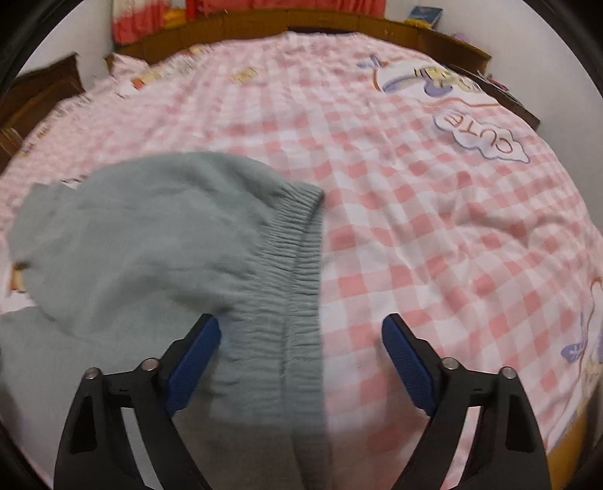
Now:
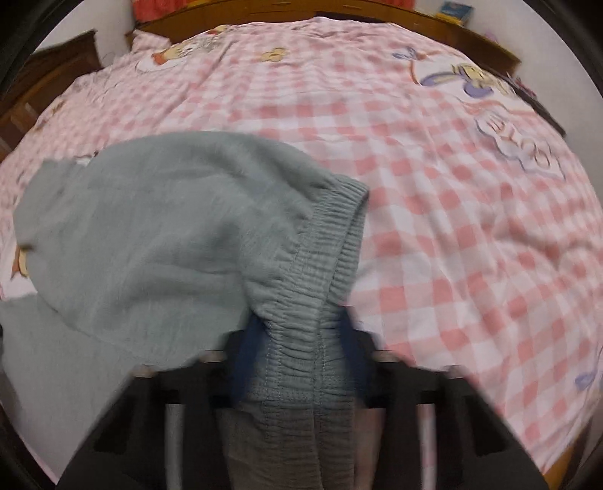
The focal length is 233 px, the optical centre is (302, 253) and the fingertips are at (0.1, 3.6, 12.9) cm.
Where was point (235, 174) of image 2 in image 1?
[207, 189]
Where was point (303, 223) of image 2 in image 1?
[264, 229]
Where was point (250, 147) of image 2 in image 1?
[219, 164]
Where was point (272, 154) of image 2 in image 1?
[238, 169]
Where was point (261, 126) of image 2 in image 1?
[231, 143]
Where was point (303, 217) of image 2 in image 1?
[264, 223]
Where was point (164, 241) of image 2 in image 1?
[147, 251]
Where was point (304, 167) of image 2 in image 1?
[265, 179]
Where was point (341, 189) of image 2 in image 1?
[296, 196]
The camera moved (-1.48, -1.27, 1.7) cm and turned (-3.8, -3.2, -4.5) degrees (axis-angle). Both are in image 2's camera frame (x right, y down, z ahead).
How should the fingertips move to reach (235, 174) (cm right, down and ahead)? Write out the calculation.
Same point in image 1: (207, 189)
Lens distortion: small
Without the rotation = (207, 189) rotated by (3.8, 3.2, 4.5) degrees = (226, 167)
Disparity in x = 226 - 235 = -9 px, too small to triangulate
Estimated depth ≈ 15.8 cm
Right of the camera ≈ -4.9 cm
Down from the camera ≈ -5.8 cm
Offset = (right, down, depth) - fingertips = (-4.9, -5.8, 15.8) - (0.1, 3.6, 12.9) = (-5.0, -9.4, 2.9) cm
If I closed now, would that point be between the fingertips? no
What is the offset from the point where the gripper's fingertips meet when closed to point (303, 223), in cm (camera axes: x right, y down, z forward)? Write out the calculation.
Same point in image 1: (264, 229)
Lens distortion: small
Without the rotation = (264, 229) rotated by (3.8, 3.2, 4.5) degrees = (280, 211)
Disparity in x = 280 - 303 = -23 px
Pixels from centre = 280 - 302 = -22 px
Depth = (focal length × move right - pixels from centre × move ahead) / disparity = (233 × (-1.48) - (-22) × 1.7) / (-23) = (-344.84 - (-37.4)) / (-23) = -307.44 / (-23) = 13.4 cm
Right of the camera = (x - centre x) × depth / focal length = (303 - 302) × 13.4 / 233 = 0.1 cm
Down from the camera = (y - centre y) × depth / focal length = (223 - 253) × 13.4 / 233 = -1.7 cm
Offset = (right, down, depth) - fingertips = (0.1, -1.7, 13.4) - (0.1, 3.6, 12.9) = (0.0, -5.3, 0.5) cm
If I closed now, would that point be between the fingertips? no
